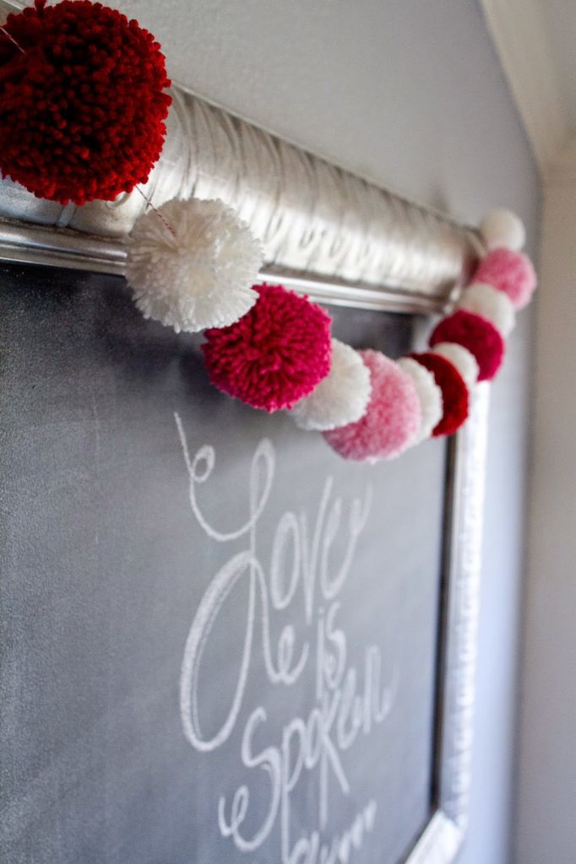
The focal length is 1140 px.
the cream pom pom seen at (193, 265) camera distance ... 51.5 cm
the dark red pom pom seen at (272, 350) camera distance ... 58.6 cm
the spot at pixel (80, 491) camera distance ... 54.0 cm
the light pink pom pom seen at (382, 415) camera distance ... 69.8 cm
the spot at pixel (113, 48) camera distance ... 44.7 cm
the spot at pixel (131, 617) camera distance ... 58.1 cm
